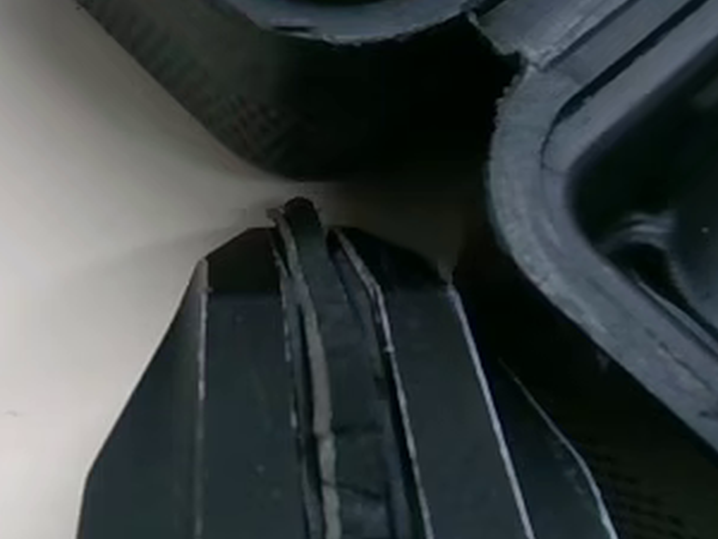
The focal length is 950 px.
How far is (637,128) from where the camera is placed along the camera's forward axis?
8.1cm

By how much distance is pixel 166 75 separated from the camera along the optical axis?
9.8 centimetres

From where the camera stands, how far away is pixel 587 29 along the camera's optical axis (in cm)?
8.0

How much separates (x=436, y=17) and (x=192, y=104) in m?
0.032

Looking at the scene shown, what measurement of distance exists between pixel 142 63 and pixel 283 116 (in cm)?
2.2

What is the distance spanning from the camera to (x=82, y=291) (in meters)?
0.096

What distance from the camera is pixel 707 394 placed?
0.213ft

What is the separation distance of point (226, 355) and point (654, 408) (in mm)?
29

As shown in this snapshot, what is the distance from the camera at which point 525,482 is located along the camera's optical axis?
0.061 meters

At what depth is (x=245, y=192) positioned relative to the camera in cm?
10.4

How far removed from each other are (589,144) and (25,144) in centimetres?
6.2

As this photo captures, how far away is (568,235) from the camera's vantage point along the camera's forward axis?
0.069 meters

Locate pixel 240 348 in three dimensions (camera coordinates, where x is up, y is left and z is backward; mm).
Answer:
(-5, 8, -66)

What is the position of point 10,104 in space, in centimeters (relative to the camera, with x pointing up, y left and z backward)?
(1.9, 4.0, -10.5)

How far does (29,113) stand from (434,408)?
0.217ft

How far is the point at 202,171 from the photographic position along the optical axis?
105 mm

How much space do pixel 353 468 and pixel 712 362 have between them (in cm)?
2.6

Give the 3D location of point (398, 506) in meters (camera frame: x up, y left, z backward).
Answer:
(-0.014, -0.002, -0.058)
